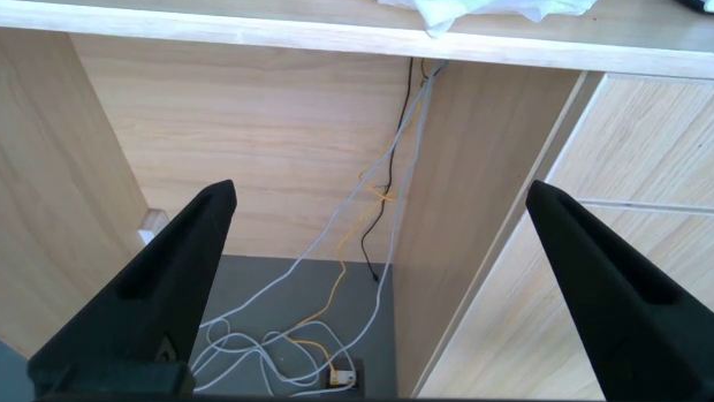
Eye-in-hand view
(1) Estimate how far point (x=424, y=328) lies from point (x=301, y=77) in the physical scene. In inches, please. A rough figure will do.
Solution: Around 22 inches, point to point.
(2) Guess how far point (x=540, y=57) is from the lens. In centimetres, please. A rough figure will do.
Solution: Estimated at 26 centimetres.
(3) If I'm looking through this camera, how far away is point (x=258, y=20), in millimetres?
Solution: Roughly 244 millimetres from the viewpoint.
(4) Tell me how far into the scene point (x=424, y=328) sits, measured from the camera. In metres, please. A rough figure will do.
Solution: Somewhere near 0.76 metres.
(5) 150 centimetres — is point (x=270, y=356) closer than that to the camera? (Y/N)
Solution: Y
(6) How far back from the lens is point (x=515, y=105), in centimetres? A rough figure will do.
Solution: Maybe 41 centimetres.
